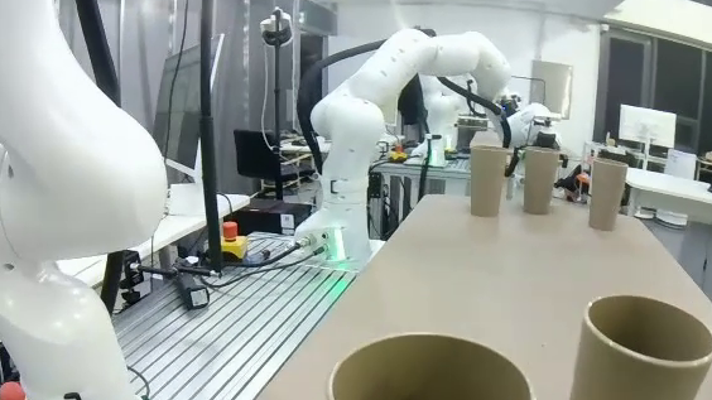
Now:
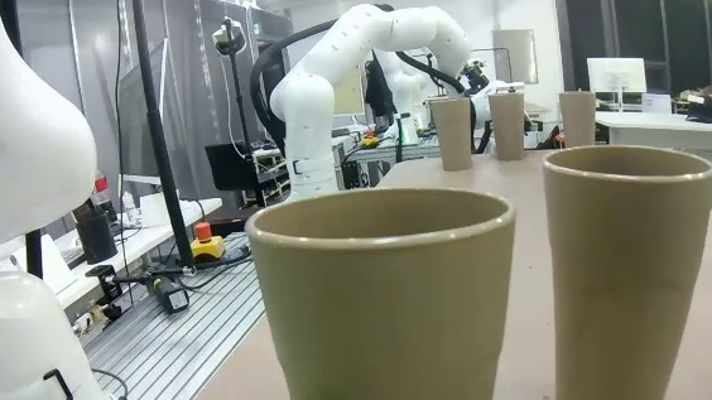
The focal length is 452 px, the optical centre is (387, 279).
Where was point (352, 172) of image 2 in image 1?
[375, 183]
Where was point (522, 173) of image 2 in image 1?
[545, 231]
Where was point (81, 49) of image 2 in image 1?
[126, 12]
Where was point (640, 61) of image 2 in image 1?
[672, 116]
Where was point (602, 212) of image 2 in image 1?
[623, 372]
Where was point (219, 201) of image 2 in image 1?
[246, 199]
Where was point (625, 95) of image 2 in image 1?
[652, 147]
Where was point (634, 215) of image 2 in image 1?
[647, 379]
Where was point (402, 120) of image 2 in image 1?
[432, 141]
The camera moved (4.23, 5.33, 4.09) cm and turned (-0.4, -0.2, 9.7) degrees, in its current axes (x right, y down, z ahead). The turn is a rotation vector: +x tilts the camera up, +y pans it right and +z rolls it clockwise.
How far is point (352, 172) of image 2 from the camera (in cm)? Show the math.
Same point in image 1: (375, 183)
Lens distortion: small
Without the rotation = (375, 183) rotated by (0.4, 0.2, -9.7) degrees = (360, 183)
Disparity in y = 183 - 172 = 11 px
Pixels from centre = 183 - 279 = -96 px
Depth = (focal length * move down - pixels from centre * move ahead) / disparity = (452 * 5.33 - (-96) * 4.09) / 11 = (2409.16 - (-392.64)) / 11 = 2801.8 / 11 = 254.7 cm
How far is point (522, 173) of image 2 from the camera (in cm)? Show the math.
Same point in image 1: (545, 231)
Lens distortion: too large to triangulate
Estimated depth: about 90.4 cm
